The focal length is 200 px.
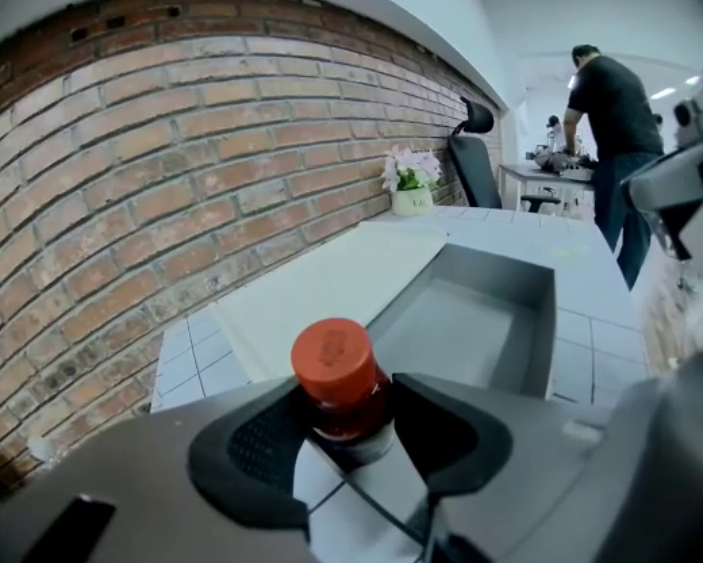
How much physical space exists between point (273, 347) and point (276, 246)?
355mm

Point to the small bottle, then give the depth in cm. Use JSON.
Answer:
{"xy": [334, 359], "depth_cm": 6.6}

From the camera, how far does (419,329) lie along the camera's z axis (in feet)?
0.685

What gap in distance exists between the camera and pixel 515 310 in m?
0.194

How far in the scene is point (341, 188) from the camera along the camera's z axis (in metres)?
0.524

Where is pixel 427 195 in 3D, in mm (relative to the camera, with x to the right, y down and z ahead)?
(231, -257, 567)

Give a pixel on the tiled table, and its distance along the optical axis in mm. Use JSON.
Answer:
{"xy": [185, 356], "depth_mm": 238}

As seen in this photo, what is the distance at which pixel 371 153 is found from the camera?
22.19 inches

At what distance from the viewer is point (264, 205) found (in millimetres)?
396

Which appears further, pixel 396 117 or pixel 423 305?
pixel 396 117

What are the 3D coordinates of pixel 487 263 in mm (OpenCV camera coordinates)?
(154, -20, 208)

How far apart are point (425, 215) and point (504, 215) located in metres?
0.219

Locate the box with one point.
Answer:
[533,330]

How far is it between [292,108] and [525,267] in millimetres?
531

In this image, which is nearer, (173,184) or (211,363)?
(211,363)

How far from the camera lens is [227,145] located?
31.1 cm

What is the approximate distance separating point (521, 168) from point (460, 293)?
7.166ft

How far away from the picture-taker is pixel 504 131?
1814 mm

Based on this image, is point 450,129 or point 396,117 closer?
point 396,117

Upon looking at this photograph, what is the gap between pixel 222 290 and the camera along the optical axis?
37.8cm
